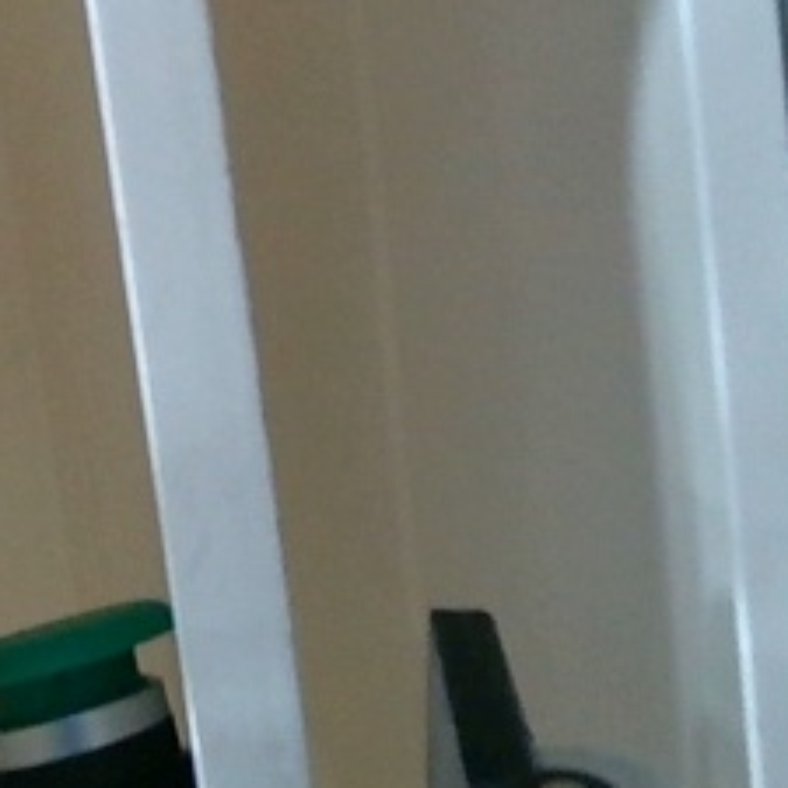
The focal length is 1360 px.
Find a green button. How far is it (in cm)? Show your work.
Location: (71, 667)
Edges: (70, 617), (95, 704)
Span in the image = sqrt((95 - 70)^2 + (704 - 617)^2) = 91 px
True span: about 1.4 cm
Distance from the camera = focal length * true span / span in the image = 1360 * 1.4 / 91 = 20.9 cm
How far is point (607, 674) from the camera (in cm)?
22.1
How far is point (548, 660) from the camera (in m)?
0.251
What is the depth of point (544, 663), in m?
0.253
